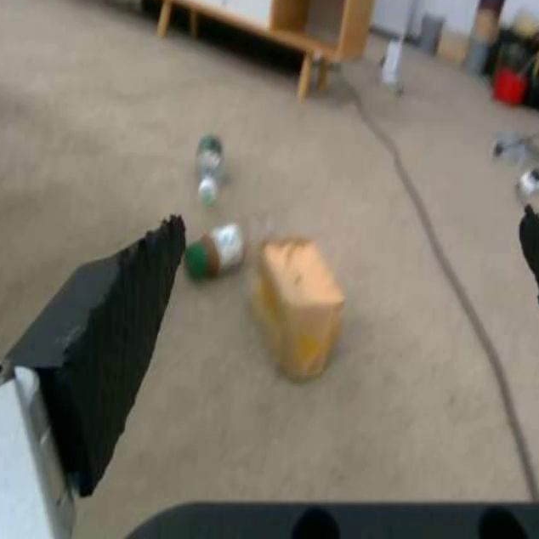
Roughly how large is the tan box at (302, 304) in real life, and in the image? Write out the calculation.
Physical size: about 11.8 cm
Edges: (260, 321), (339, 290)
Size in pixels = sqrt((339 - 260)^2 + (321 - 290)^2) = 85 px
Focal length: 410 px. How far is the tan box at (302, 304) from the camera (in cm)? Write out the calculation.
Depth = focal length * physical size / size in pixels = 410 * 11.8 / 85 = 56.9 cm
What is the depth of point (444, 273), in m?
0.848
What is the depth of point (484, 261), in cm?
92.7
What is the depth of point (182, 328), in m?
0.563
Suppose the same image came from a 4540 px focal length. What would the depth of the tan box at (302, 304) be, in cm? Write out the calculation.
Depth = focal length * physical size / size in pixels = 4540 * 11.8 / 85 = 630.3 cm
